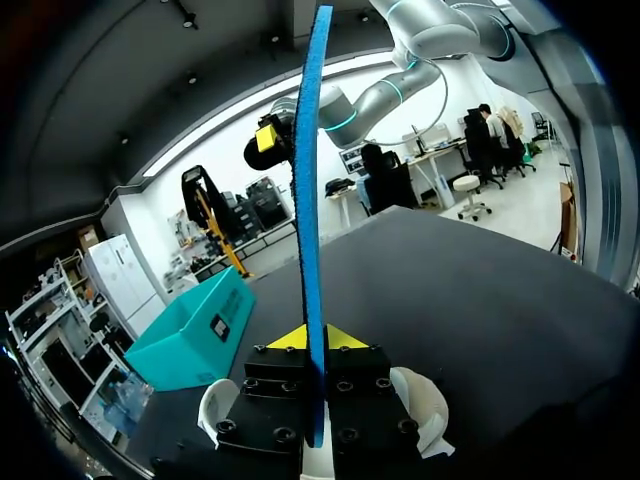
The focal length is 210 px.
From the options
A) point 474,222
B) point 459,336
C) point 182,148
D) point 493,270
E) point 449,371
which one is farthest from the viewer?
point 182,148

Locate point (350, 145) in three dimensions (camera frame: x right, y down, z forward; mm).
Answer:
(85, -264, 511)

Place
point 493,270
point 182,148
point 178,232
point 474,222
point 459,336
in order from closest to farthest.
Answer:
point 459,336, point 493,270, point 474,222, point 182,148, point 178,232

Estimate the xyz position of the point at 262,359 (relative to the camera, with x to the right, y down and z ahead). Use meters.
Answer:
(-0.023, 0.047, 0.076)

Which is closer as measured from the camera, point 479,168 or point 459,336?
point 459,336

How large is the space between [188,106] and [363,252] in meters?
3.268

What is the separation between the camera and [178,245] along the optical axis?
2996mm

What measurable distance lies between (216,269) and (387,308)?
3282 millimetres

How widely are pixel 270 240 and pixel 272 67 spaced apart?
265.7 centimetres

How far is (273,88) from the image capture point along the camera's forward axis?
90.82 inches

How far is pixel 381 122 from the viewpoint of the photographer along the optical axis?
111.32 inches

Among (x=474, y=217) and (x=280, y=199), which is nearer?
(x=474, y=217)

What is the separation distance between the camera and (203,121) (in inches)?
88.92

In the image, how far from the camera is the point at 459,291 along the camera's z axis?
0.288m

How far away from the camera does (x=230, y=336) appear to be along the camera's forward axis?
0.443 metres

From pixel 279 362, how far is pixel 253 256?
3.272m

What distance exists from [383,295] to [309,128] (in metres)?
0.379

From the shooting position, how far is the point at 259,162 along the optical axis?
1.200 feet

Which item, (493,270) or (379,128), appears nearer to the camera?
(493,270)

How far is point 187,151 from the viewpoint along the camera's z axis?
264.9 centimetres

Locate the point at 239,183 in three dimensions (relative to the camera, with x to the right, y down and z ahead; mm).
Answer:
(-1159, -908, 2864)

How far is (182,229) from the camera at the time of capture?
2.952 metres

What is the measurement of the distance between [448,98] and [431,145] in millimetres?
1212
